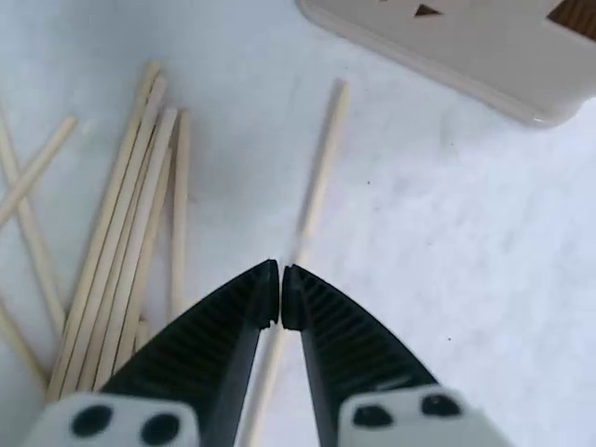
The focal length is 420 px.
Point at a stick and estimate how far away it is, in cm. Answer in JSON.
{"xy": [75, 316], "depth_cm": 18.6}
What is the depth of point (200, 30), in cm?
20.3
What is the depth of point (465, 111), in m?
0.20
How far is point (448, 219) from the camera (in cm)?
19.1
